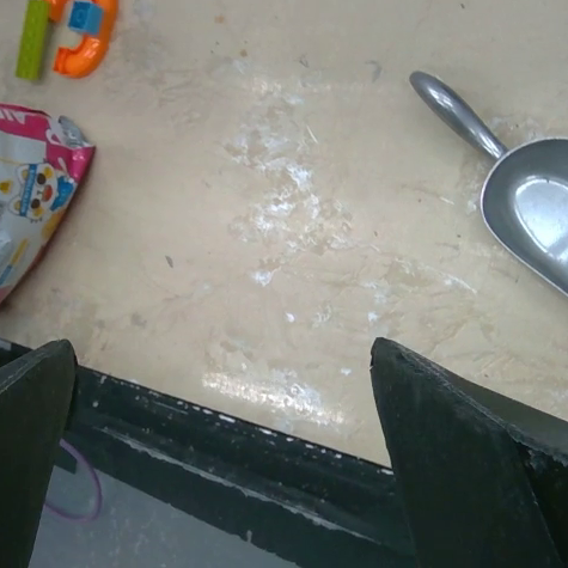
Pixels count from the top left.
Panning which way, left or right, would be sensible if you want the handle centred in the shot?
right
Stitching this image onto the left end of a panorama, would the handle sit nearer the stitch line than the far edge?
yes
